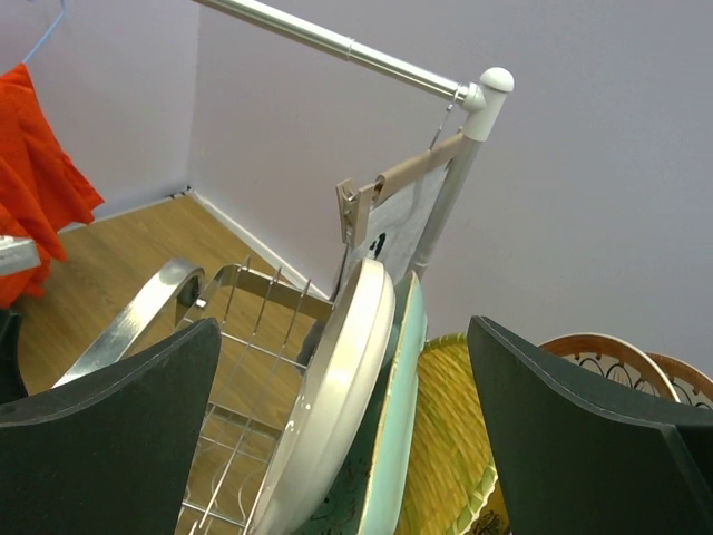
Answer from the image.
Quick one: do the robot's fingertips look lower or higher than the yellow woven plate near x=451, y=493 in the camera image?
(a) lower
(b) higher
b
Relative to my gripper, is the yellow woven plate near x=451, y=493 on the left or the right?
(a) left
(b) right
b
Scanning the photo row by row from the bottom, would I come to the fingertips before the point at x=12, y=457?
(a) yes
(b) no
b
